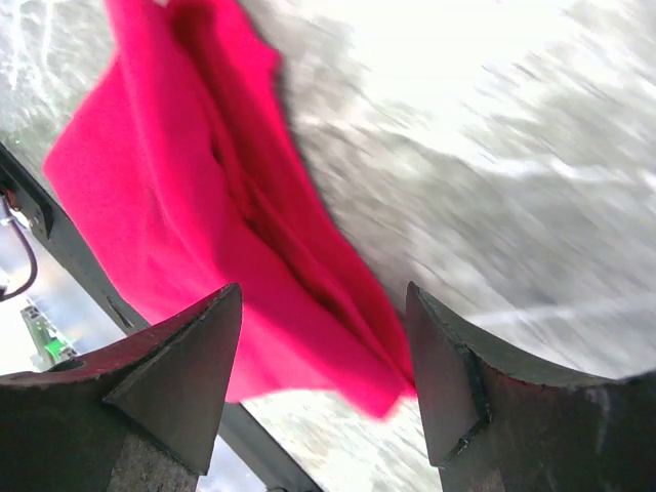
How far forward is the red cloth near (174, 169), measured from the fingertips along where the gripper points, in centimeters? Leave out the unit. -> 4.8
What lateral correction lines the TCP up with the red cloth, in centimeters? Leave out the unit. Count right as positive. -> -6.2
